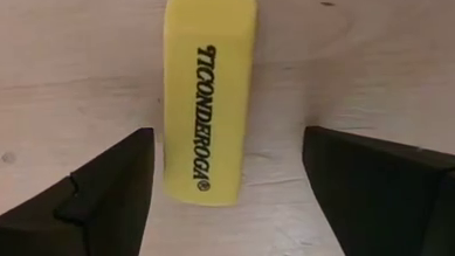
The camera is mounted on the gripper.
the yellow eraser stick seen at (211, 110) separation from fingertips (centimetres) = 2
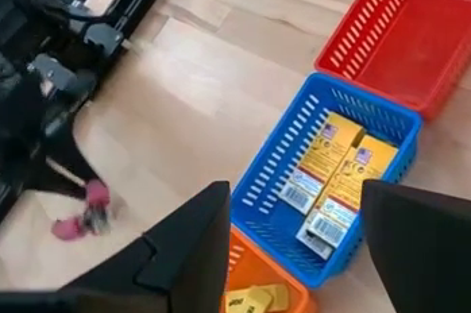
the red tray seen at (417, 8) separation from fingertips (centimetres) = 38
